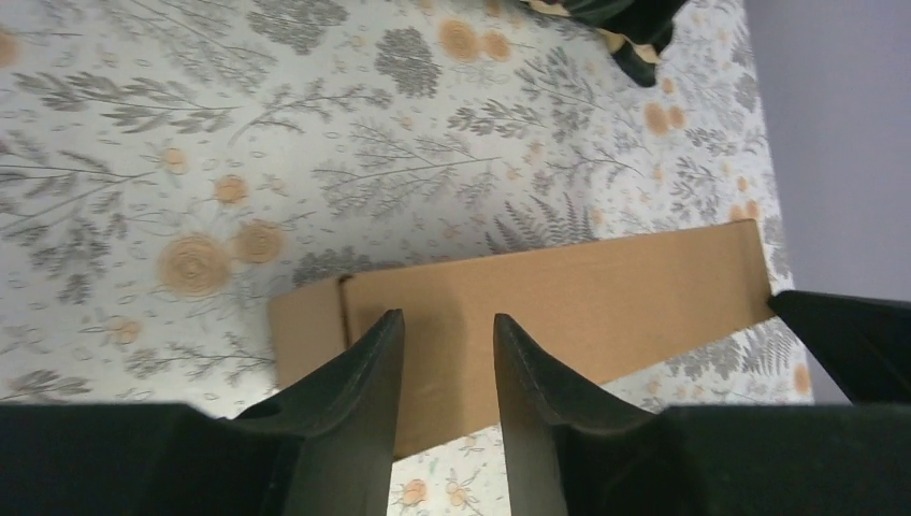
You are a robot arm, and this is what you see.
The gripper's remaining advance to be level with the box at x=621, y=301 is 1.6in.
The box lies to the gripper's right.
